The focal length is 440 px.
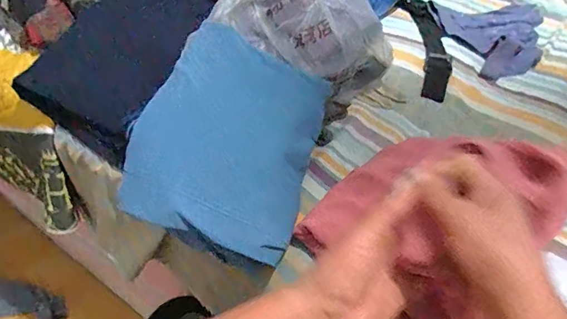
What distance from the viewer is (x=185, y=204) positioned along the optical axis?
1.525ft

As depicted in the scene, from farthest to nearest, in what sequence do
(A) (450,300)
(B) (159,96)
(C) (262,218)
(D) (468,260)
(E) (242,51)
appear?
(E) (242,51)
(B) (159,96)
(C) (262,218)
(A) (450,300)
(D) (468,260)

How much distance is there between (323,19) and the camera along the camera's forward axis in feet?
1.982

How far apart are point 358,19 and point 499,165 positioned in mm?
329

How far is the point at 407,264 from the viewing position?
0.358 metres

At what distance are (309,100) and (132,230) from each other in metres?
0.358

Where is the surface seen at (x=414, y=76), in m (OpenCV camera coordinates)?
(0.229, -0.144, 0.768)

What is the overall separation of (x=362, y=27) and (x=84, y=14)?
0.456m

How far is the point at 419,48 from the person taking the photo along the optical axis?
0.830 m

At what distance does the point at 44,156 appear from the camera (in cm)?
65.5

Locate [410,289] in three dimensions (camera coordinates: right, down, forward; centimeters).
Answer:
(11.0, 11.3, 38.3)

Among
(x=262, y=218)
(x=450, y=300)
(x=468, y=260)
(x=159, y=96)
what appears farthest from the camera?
(x=159, y=96)

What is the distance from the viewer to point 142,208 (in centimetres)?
47.3

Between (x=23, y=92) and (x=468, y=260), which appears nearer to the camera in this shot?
(x=468, y=260)

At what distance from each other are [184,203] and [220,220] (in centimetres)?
4.3

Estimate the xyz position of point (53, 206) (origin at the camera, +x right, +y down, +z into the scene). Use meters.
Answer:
(-0.363, 0.073, 0.695)

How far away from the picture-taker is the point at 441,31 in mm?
916

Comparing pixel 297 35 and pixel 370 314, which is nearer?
pixel 370 314

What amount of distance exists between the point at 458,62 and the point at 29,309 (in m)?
1.357

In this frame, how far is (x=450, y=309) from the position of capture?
0.366 metres

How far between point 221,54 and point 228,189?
18.4cm

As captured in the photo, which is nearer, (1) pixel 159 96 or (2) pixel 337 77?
(1) pixel 159 96

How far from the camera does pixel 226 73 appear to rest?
55.6 cm
